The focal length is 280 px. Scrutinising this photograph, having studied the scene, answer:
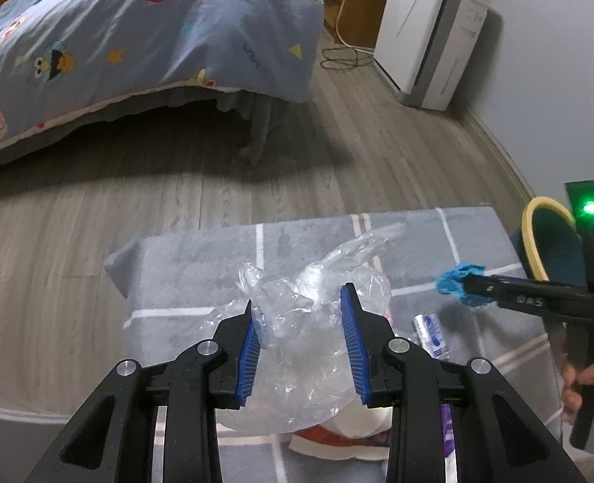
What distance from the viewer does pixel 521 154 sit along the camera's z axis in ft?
2.210

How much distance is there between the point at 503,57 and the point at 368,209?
797mm

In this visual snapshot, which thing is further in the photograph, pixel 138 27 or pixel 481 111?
pixel 481 111

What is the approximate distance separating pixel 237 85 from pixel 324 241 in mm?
389

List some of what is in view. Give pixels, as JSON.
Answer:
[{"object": "crumpled clear plastic bag", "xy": [305, 334]}]

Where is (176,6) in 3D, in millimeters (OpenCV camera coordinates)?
(-246, -460, 361)

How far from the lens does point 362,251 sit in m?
0.156

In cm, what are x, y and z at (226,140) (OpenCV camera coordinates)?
(-19.8, -27.7, 72.0)

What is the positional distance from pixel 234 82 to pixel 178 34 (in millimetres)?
169

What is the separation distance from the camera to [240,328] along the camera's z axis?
0.089m

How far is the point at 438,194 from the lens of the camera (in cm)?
69.4

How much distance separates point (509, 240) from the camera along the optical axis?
0.337m

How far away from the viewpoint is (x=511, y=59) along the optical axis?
0.577 metres

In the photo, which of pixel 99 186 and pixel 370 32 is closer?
pixel 99 186

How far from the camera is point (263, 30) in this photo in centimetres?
42.2

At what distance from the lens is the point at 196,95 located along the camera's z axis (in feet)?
1.822

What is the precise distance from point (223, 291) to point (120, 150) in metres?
0.681

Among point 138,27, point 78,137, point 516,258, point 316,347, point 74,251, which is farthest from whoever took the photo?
point 78,137
